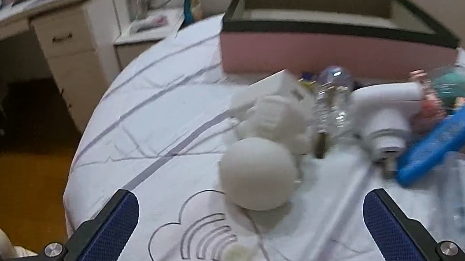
Prompt: In a mirror-image copy of the picture, is the blue bottle at (459, 128) farther right than the white egg at (258, 170)?
1: no
2: yes
Response: 1: no

Prompt: Reading the picture like a line of English text, which of the blue bottle at (459, 128) or the white egg at (258, 170) would you reach first?
1: the white egg
2: the blue bottle
Response: 1: the white egg

Prompt: If detections are sorted by top-left-origin y in descending order, which comes first, the blue bottle at (459, 128) or the white egg at (258, 170)?
1: the blue bottle
2: the white egg
Response: 2: the white egg

